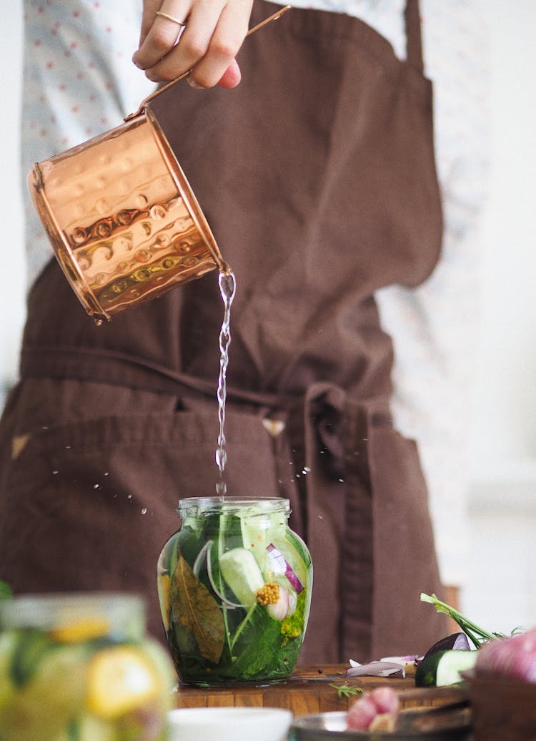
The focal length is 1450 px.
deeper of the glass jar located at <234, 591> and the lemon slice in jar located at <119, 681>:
glass jar
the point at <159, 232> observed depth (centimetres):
109.7
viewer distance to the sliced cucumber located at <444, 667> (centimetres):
96.3
